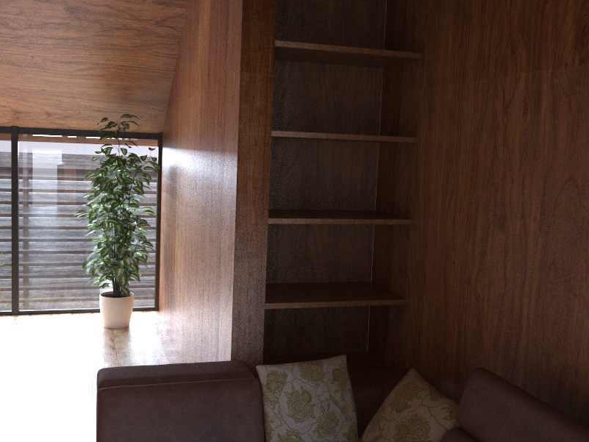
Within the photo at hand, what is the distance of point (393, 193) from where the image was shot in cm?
323

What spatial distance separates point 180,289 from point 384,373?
1887mm

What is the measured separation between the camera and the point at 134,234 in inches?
222

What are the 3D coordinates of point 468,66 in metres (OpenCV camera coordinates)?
(0.69, -0.62, 2.61)

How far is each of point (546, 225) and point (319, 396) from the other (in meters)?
1.07

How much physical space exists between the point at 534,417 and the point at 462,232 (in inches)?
36.2

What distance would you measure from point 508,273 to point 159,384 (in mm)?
1355

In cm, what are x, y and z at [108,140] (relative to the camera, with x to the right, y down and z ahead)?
(-157, -68, 547)

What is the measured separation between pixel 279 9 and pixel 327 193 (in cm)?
94

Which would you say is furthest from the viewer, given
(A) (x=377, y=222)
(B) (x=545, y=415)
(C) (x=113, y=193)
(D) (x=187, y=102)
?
(C) (x=113, y=193)

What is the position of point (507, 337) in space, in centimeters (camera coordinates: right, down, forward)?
(76, 42, 236)

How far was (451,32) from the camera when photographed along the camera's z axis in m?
2.72

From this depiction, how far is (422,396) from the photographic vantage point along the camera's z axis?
7.79ft

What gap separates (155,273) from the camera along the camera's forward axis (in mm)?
5719

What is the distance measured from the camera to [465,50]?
8.62ft

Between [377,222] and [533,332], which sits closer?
[533,332]

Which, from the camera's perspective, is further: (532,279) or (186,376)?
(186,376)

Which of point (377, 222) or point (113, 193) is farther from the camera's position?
point (113, 193)

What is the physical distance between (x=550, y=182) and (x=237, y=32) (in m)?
1.42

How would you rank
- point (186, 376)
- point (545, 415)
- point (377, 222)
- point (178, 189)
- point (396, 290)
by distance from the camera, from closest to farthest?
point (545, 415), point (186, 376), point (377, 222), point (396, 290), point (178, 189)

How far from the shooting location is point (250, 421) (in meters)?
2.49

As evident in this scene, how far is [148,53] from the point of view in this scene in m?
4.60

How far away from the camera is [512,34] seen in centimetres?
234
